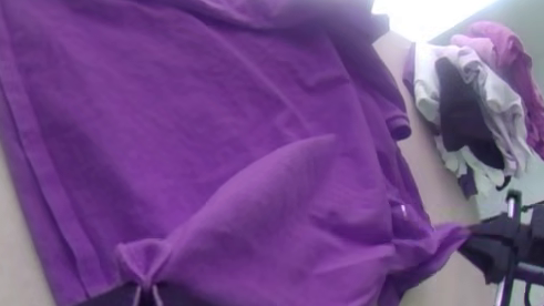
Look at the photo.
Is pixel column 141, row 58 nearer than 40 centimeters to the camera or not? Write 1 for yes and 0 for no.
1
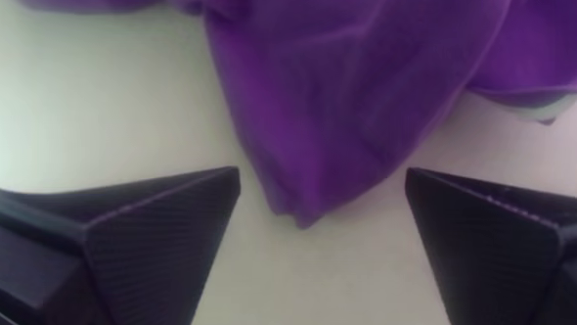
Is pixel column 173, row 192 nearer than 19 centimeters to the camera or not? Write 1 for yes and 0 for no.
1
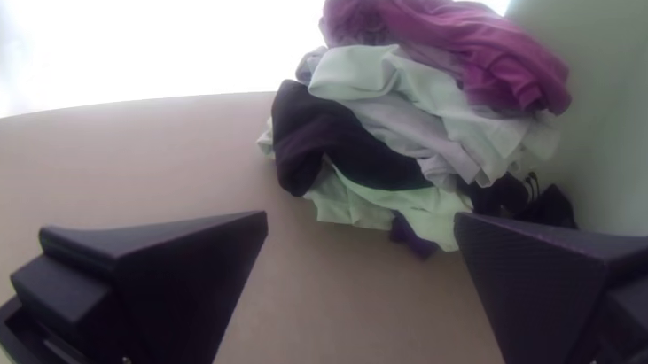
Is pixel column 123, row 152 nearer than 100 centimeters to the camera or not? Write 1 for yes and 0 for no.
1
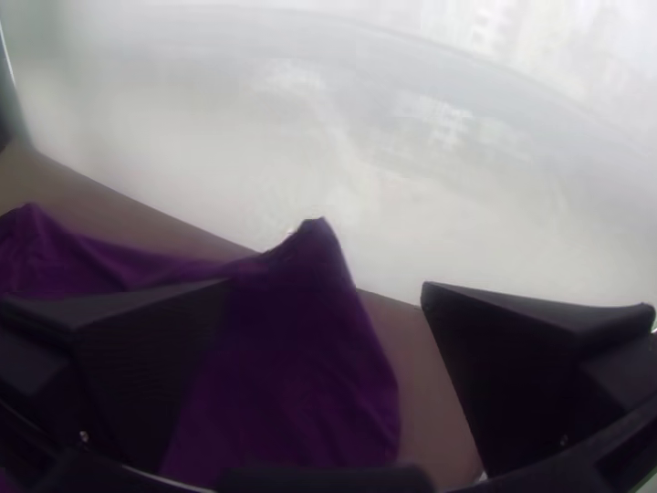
Is pixel column 456, row 282 nearer than 18 centimeters to the camera or not? Write 1 for yes and 0 for no.
0
